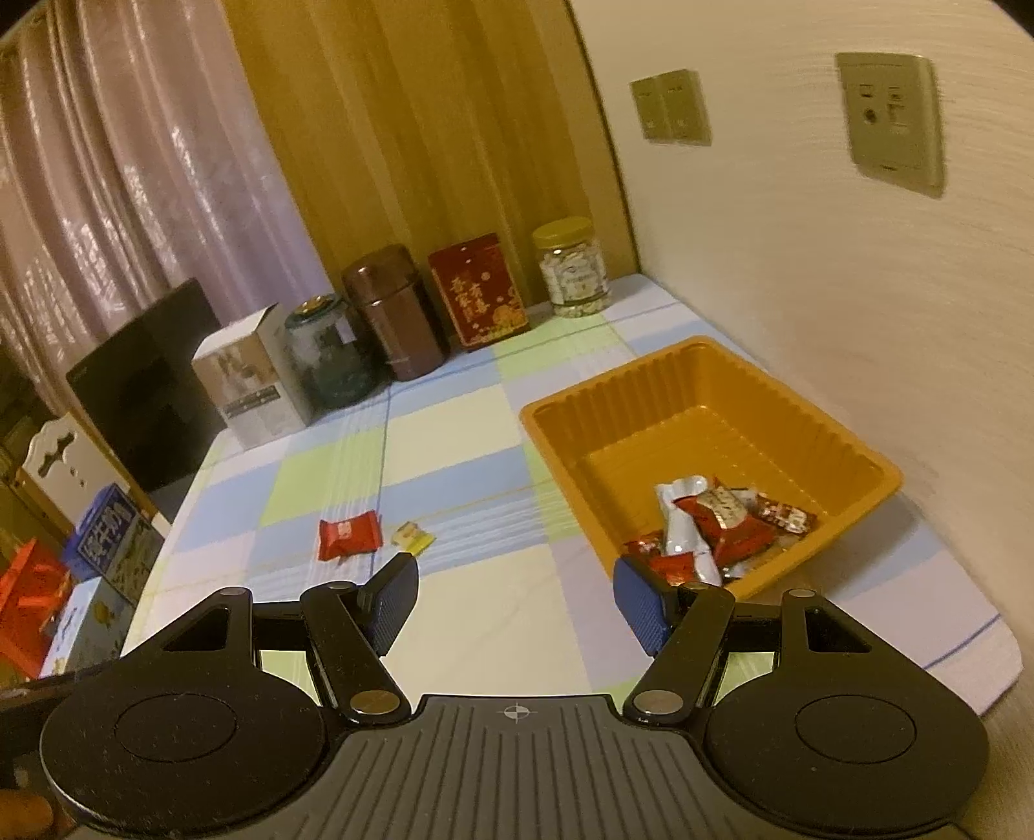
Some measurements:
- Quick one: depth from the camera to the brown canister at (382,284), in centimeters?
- Approximately 65.3 cm.
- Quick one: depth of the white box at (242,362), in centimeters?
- Approximately 64.0 cm.
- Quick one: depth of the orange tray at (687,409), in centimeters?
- Approximately 47.7 cm.
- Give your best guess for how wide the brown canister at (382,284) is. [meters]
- Probably around 0.094 m.
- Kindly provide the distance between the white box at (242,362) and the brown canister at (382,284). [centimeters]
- Close to 24.2 cm.
